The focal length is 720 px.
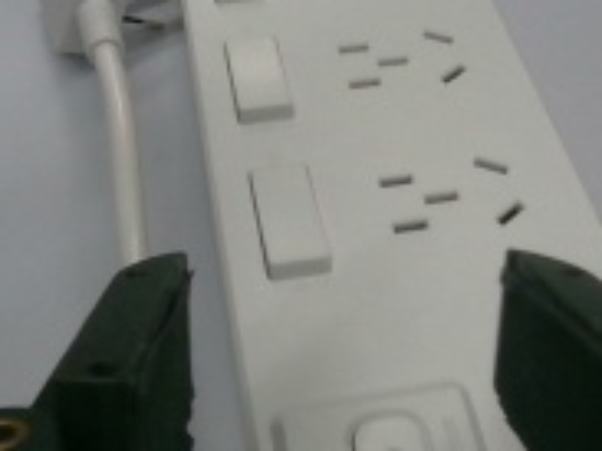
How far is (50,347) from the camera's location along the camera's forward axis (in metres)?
0.168

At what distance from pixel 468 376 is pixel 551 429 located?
0.187 feet

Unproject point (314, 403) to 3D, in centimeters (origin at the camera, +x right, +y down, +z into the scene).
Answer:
(0.2, 3.4, 13.7)

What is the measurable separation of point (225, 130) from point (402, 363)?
72 millimetres

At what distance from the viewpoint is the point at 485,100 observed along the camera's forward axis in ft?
0.601

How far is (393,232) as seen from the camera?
0.527 ft

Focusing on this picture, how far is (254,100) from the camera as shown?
177mm

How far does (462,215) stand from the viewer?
16.4cm

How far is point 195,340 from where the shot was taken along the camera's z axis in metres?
0.171

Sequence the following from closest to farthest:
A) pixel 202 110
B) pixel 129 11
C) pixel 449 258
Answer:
pixel 449 258, pixel 202 110, pixel 129 11

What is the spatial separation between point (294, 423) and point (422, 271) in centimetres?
4.4

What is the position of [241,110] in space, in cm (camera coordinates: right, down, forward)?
(-1.5, -2.8, 17.5)

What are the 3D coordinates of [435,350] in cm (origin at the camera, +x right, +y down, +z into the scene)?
(2.7, 2.5, 14.5)

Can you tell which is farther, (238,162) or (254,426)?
(238,162)

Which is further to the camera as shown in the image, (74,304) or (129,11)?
(129,11)

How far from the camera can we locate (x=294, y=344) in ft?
0.474

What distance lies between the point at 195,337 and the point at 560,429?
0.104 m

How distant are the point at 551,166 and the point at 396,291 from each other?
0.170ft

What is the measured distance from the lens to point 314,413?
5.31 inches

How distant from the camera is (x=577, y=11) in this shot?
241 millimetres

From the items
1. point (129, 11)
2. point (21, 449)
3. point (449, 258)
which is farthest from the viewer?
point (129, 11)

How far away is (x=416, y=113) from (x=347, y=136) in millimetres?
19

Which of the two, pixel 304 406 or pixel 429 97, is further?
pixel 429 97
